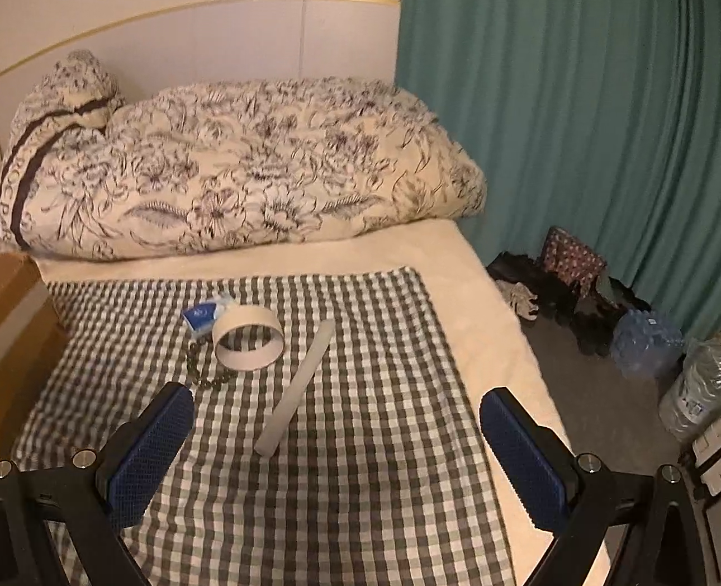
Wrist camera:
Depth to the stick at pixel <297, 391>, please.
0.361 m
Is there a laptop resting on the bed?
No, there is no laptop on the bed.
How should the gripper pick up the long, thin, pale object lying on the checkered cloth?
The gripper should close gently across its narrow width near the middle, so that it remains balanced when lifted.
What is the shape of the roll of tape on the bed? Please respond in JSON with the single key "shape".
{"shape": "ring"}
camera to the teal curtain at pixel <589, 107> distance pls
1.154 m
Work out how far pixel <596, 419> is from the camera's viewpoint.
1.032 m
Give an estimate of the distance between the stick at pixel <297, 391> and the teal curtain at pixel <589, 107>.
1.680 m
